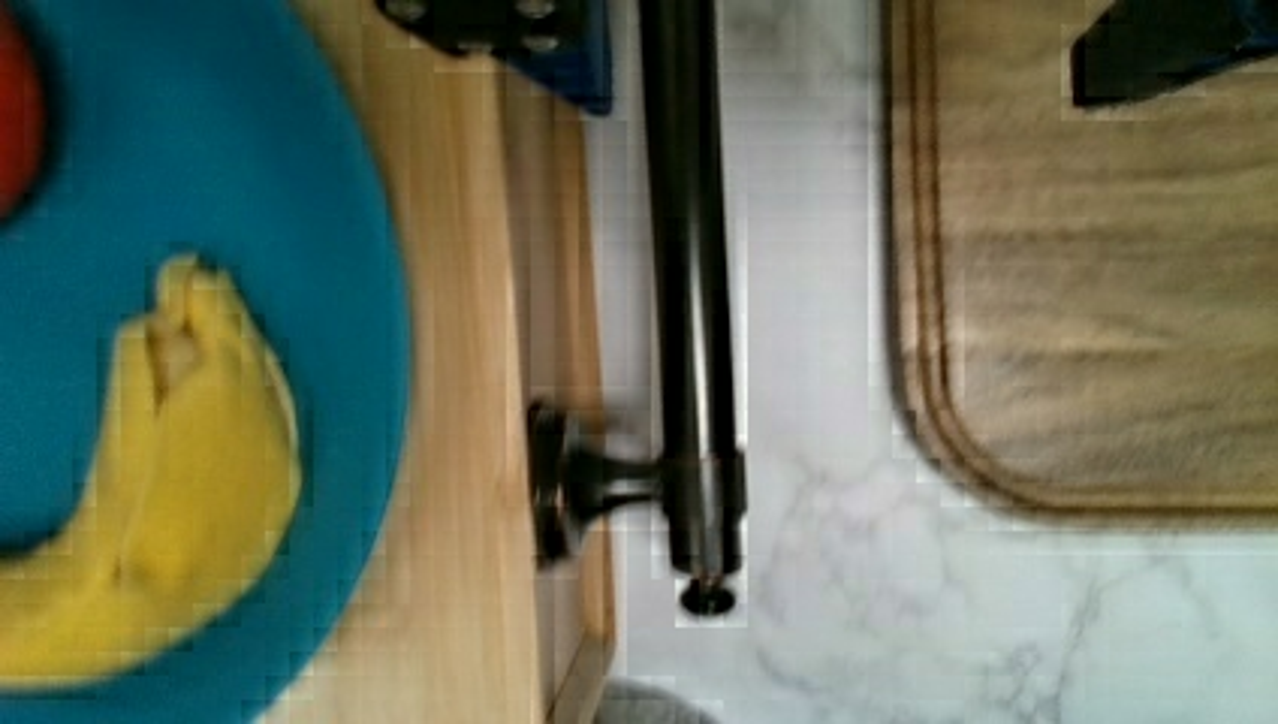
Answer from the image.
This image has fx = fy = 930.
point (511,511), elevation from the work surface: 13.2 centimetres.
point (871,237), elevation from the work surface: 0.0 centimetres.
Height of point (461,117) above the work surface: 13.1 centimetres.
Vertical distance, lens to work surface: 34.5 centimetres.
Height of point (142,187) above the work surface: 13.4 centimetres.
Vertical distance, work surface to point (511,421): 13.2 centimetres.
